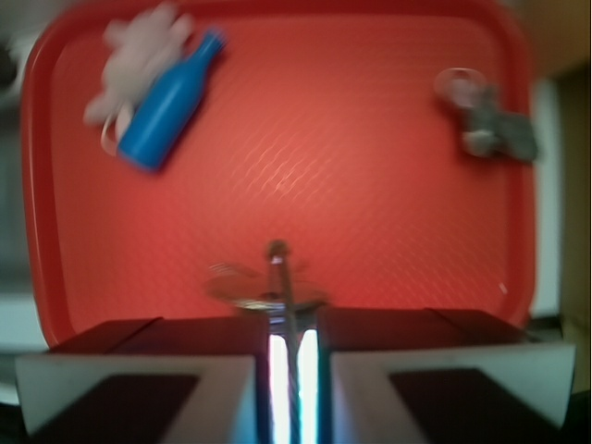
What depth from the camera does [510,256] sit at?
0.25 m

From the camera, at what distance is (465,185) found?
0.810 ft

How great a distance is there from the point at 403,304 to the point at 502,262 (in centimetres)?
9.5

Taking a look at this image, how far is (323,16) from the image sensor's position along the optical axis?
23.6 centimetres

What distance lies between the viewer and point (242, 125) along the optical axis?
24.0 centimetres

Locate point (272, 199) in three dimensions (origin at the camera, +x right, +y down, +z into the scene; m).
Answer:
(-0.007, -0.022, 0.244)

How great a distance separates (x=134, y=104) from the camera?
23.0 centimetres

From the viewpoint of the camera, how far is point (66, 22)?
0.23 m

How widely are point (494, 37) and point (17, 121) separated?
1.354 ft

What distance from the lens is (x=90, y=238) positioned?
24.7cm

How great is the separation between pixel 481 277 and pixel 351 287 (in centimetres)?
11.4

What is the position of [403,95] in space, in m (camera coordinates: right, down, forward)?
(0.098, -0.105, 0.240)

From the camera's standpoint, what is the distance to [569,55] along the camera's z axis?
22.2 cm

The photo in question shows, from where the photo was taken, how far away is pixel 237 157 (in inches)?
9.49

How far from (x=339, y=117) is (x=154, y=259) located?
0.614 feet

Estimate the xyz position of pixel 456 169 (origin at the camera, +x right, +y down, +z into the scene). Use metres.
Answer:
(0.145, -0.047, 0.246)

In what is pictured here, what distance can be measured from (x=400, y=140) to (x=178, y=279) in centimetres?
21.3

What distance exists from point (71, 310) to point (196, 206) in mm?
143
